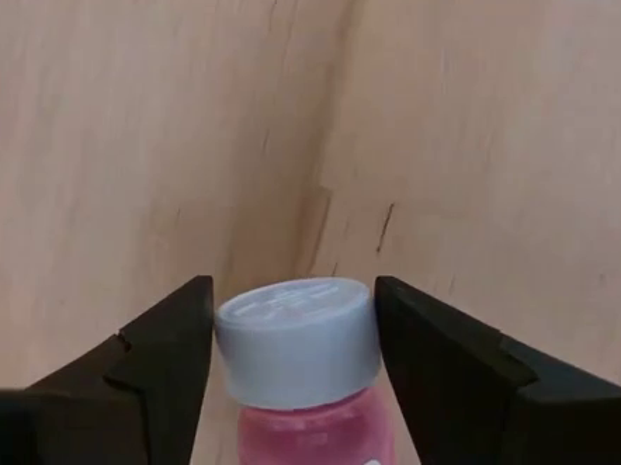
To grasp the white cap at (295, 326), what opening width is needed? Round it. Tell me briefly.
Answer: 3 centimetres, roughly.
